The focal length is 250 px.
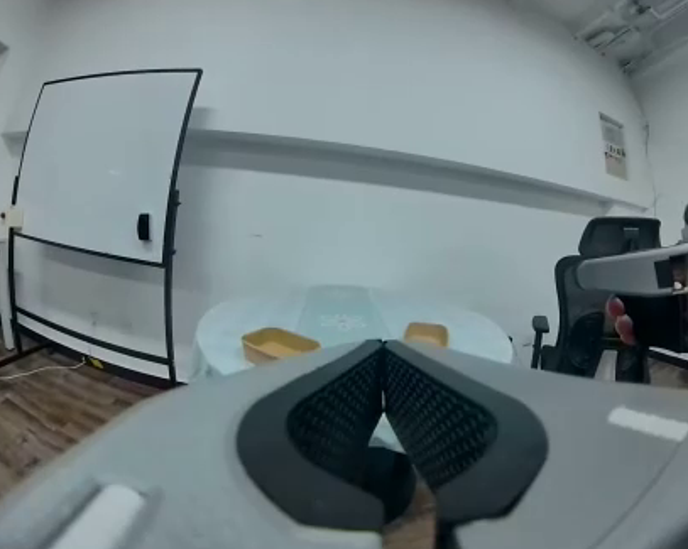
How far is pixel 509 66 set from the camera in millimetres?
1111

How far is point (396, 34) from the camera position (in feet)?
3.449

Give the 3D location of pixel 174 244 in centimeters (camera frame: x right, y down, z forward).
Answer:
(-94.9, -13.3, 132.6)

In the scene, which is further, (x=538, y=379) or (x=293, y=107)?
(x=293, y=107)

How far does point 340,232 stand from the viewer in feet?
4.492

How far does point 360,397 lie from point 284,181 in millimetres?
1365

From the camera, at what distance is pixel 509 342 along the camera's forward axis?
0.691 m

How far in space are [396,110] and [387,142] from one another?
0.653ft

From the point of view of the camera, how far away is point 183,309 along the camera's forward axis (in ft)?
4.552

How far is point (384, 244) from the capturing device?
1.392 meters

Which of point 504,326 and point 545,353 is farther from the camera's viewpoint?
point 504,326

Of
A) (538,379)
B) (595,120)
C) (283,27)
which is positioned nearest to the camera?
(538,379)

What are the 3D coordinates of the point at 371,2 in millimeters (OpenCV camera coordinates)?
(105, -1639, 1000)

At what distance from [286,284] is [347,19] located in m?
1.586

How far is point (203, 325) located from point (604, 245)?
54.73 inches

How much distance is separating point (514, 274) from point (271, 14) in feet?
7.385

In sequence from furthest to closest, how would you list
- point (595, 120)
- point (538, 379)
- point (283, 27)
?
point (595, 120) > point (283, 27) > point (538, 379)

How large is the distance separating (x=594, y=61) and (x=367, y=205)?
2.623 m

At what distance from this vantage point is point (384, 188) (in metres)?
1.339

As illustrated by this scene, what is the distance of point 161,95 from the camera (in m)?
0.895

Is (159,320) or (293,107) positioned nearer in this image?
(293,107)

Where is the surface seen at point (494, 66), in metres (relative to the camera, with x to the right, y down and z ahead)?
(0.957, -1.318, 1.109)

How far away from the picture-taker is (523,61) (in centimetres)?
110.8
